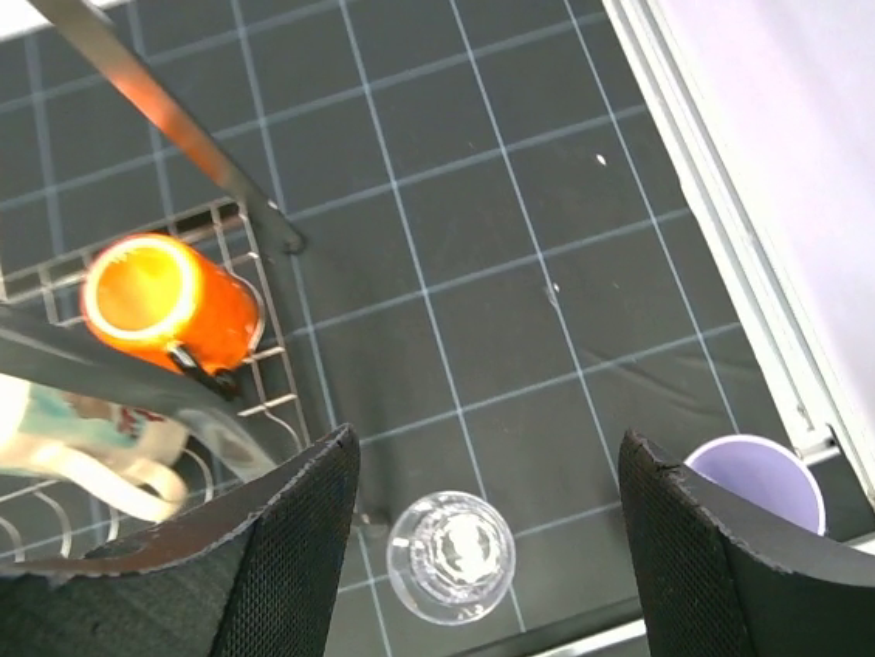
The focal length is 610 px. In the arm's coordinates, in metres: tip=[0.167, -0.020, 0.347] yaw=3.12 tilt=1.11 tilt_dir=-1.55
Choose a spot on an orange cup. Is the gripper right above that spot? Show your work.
Orange cup: pixel (157, 299)
Going straight down, the gripper lands at: (529, 492)
Offset right in the picture ~ -0.245 m
Offset up in the picture ~ 0.120 m
Picture right, in the arm's axes = (cos(yaw), sin(yaw)) = (cos(3.12), sin(3.12)) = (-1.000, 0.022)
Picture up, in the arm's axes = (-sin(yaw), cos(yaw)) = (-0.022, -1.000)
Move = offset right * picture right + offset up * picture up = -0.245 * (-1.000, 0.022) + 0.120 * (-0.022, -1.000) = (0.242, -0.125) m
Target = tip + move = (0.167, -0.020) + (0.242, -0.125) = (0.409, -0.145) m
Length of the move = sqrt(0.242**2 + (-0.125)**2) = 0.272 m
Lined up (within 0.02 m)? 0.272 >= 0.02, so no
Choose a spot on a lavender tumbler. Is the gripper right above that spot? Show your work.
Lavender tumbler: pixel (754, 482)
Going straight down, the gripper lands at: (529, 492)
Offset right in the picture ~ 0.146 m
Offset up in the picture ~ 0.003 m
Picture right, in the arm's axes = (cos(yaw), sin(yaw)) = (cos(3.12), sin(3.12)) = (-1.000, 0.022)
Picture up, in the arm's axes = (-sin(yaw), cos(yaw)) = (-0.022, -1.000)
Move = offset right * picture right + offset up * picture up = 0.146 * (-1.000, 0.022) + 0.003 * (-0.022, -1.000) = (-0.146, 0.000) m
Target = tip + move = (0.167, -0.020) + (-0.146, 0.000) = (0.021, -0.020) m
Length of the move = sqrt((-0.146)**2 + 0.000**2) = 0.146 m
Lined up (within 0.02 m)? 0.146 >= 0.02, so no
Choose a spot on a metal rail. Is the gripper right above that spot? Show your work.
Metal rail: pixel (744, 279)
Going straight down, the gripper lands at: (529, 492)
Offset right in the picture ~ 0.182 m
Offset up in the picture ~ 0.177 m
Picture right, in the arm's axes = (cos(yaw), sin(yaw)) = (cos(3.12), sin(3.12)) = (-1.000, 0.022)
Picture up, in the arm's axes = (-sin(yaw), cos(yaw)) = (-0.022, -1.000)
Move = offset right * picture right + offset up * picture up = 0.182 * (-1.000, 0.022) + 0.177 * (-0.022, -1.000) = (-0.186, -0.173) m
Target = tip + move = (0.167, -0.020) + (-0.186, -0.173) = (-0.019, -0.193) m
Length of the move = sqrt((-0.186)**2 + (-0.173)**2) = 0.254 m
Lined up (within 0.02 m)? 0.254 >= 0.02, so no
